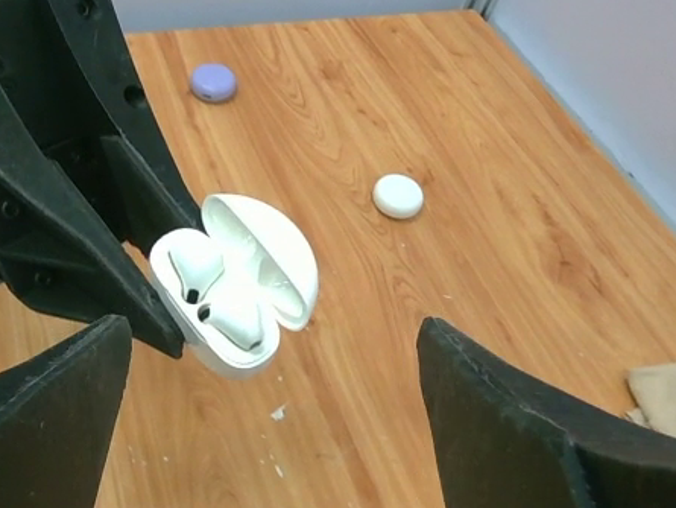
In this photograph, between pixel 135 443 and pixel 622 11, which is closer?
pixel 135 443

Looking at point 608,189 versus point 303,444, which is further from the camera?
point 608,189

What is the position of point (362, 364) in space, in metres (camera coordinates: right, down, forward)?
(0.019, 0.089, 0.478)

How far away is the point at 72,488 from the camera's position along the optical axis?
0.108 meters

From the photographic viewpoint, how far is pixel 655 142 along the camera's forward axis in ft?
2.276

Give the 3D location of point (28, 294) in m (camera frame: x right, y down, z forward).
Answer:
(-0.114, 0.015, 0.210)

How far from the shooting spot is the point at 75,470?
0.361 ft

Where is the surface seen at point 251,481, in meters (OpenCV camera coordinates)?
(-0.060, 0.156, 0.403)

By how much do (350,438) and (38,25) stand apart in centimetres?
34.3

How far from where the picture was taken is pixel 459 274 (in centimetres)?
55.7

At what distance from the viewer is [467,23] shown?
32.95 inches

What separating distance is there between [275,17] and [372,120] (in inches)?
9.02

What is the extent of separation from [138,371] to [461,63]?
0.567m

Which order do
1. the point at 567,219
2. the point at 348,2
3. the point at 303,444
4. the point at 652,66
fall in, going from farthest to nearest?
the point at 348,2
the point at 652,66
the point at 567,219
the point at 303,444

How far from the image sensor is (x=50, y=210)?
176 millimetres

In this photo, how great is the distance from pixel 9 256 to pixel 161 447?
0.796 feet

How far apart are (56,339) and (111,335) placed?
341 mm

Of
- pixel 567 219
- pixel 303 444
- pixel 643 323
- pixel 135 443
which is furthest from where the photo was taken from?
pixel 567 219

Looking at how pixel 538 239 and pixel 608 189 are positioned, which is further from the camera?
pixel 608 189

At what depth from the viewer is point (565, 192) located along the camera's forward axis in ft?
2.172

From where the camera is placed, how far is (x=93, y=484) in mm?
120

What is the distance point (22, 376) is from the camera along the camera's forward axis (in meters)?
0.098

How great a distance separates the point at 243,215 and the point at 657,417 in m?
0.455
